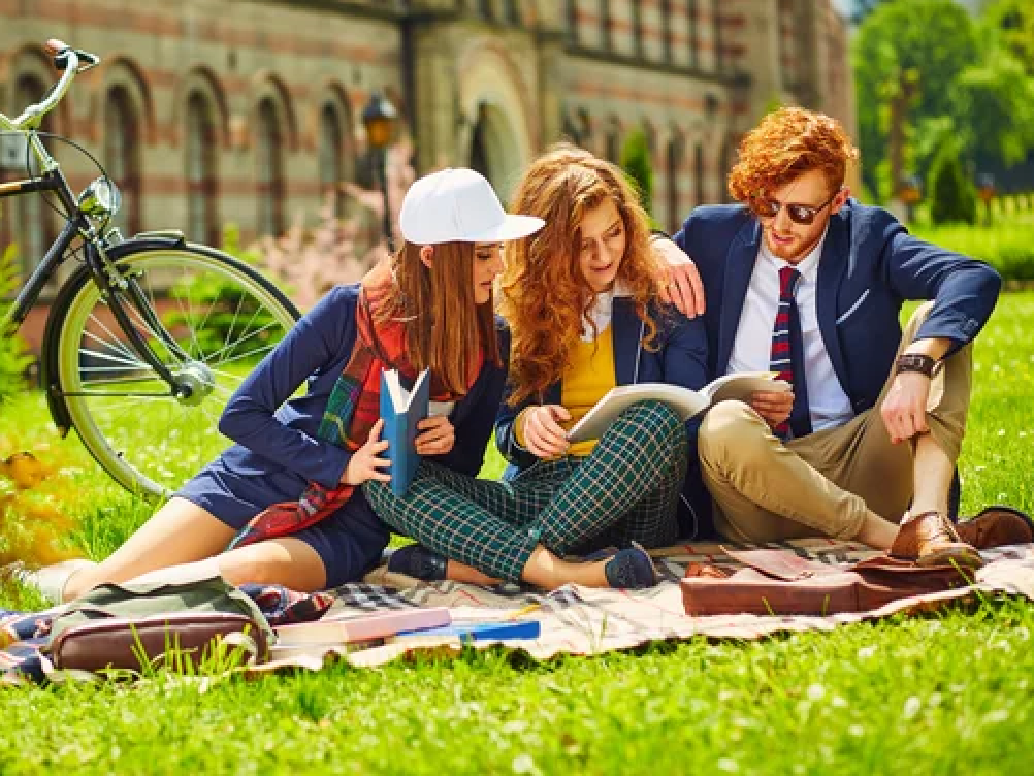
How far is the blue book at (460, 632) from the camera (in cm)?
450.0
